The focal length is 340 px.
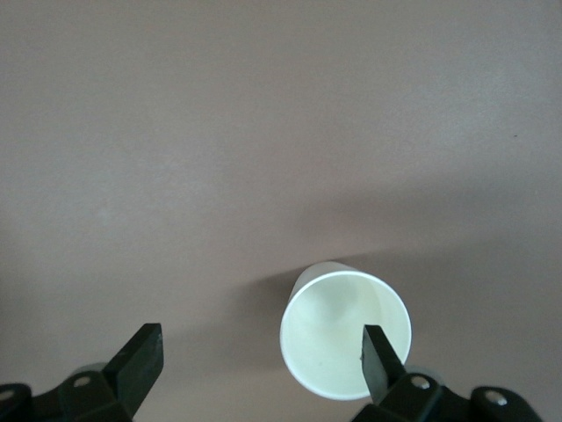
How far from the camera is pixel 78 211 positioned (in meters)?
0.277

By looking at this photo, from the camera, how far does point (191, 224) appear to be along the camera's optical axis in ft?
0.910

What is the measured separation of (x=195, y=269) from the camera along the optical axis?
0.279 metres

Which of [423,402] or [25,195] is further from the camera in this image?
[25,195]

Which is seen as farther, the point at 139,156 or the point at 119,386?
the point at 139,156

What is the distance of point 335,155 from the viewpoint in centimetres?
27.4

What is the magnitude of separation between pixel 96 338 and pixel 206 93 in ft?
0.729

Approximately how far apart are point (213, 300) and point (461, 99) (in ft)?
0.847

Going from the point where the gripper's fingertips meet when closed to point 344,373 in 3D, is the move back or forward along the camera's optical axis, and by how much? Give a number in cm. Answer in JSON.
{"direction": "forward", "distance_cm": 5.6}

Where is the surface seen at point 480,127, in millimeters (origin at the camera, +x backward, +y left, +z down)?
(-272, -159, -70)

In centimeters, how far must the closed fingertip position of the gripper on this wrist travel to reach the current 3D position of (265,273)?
11.6

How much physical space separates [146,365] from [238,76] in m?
0.218

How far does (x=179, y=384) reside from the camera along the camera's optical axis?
0.285 metres

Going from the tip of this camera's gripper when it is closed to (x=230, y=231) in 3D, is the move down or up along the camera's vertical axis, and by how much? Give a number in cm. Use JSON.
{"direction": "up", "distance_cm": 4.9}

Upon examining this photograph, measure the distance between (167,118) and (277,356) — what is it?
215 mm

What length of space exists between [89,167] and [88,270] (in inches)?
3.33

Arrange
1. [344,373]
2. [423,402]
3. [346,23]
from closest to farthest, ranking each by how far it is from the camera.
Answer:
[423,402], [344,373], [346,23]

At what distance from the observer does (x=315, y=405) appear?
0.286 m

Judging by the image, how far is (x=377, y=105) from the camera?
0.271m

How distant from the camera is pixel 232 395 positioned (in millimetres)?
286

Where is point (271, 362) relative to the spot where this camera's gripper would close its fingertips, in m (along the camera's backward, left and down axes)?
(-0.120, 0.000, 0.061)

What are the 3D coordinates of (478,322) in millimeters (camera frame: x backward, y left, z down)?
(-281, -162, 89)

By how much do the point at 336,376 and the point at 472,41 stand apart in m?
0.273

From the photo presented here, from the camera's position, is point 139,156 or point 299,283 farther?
point 139,156

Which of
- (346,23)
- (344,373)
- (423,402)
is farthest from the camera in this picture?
(346,23)

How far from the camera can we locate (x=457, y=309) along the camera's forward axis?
28.1 cm

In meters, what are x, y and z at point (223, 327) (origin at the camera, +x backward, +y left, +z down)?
(-0.282, 0.050, 0.093)
